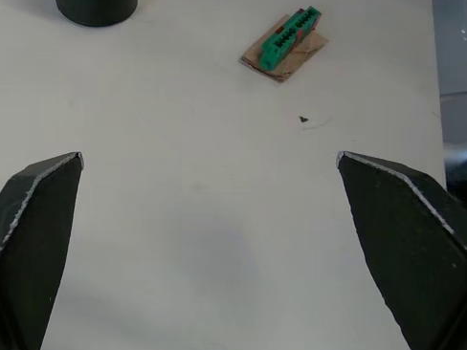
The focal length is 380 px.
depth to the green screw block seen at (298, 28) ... 0.217 m
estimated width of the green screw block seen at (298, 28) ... 0.014 m
